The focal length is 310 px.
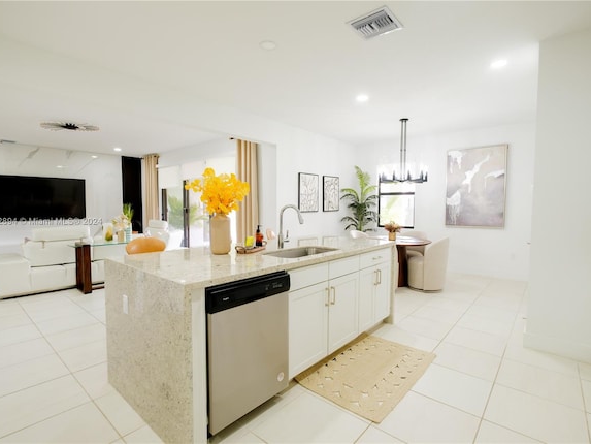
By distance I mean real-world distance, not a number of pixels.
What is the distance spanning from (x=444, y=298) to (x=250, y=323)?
3351 mm

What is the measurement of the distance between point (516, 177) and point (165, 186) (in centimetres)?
771

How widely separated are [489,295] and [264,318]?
3830 millimetres

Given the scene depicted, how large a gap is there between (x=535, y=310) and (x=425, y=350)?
1.03 meters

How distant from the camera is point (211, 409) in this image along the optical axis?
161 centimetres

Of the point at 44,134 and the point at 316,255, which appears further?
the point at 44,134

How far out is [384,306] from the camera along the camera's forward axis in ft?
10.3

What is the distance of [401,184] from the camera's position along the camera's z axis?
6.42m

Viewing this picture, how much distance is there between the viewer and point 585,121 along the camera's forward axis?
2.43 metres

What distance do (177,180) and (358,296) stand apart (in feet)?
21.0

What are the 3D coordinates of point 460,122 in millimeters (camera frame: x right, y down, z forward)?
(2688, -1619, 5045)

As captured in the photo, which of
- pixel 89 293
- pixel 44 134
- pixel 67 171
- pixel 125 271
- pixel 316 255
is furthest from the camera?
pixel 67 171

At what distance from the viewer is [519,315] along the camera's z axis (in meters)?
3.53

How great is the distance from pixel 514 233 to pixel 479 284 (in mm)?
1108

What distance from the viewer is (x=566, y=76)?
250cm

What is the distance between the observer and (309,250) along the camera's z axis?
2.83 meters

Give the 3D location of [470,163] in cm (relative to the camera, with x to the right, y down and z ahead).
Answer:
(311, -103, 548)

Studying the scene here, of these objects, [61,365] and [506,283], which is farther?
[506,283]

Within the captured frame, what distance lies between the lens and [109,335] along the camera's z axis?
2148 mm

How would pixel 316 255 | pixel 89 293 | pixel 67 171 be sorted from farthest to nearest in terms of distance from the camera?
1. pixel 67 171
2. pixel 89 293
3. pixel 316 255

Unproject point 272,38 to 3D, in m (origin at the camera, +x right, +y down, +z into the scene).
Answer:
(-0.19, -1.53, 2.62)

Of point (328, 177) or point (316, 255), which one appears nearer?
point (316, 255)

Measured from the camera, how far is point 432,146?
5.96 m
